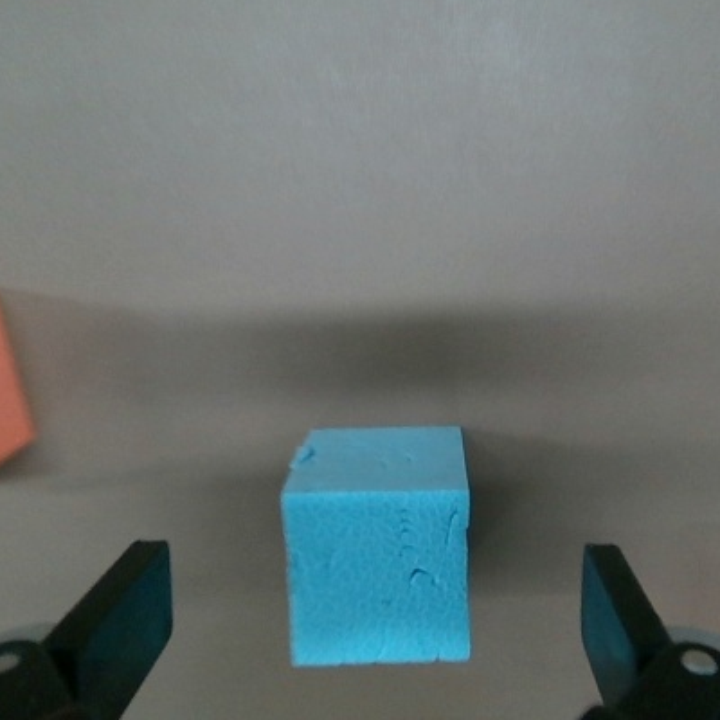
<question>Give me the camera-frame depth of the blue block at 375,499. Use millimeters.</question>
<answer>approx. 215 mm</answer>
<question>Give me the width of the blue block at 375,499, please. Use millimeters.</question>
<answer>approx. 55 mm</answer>
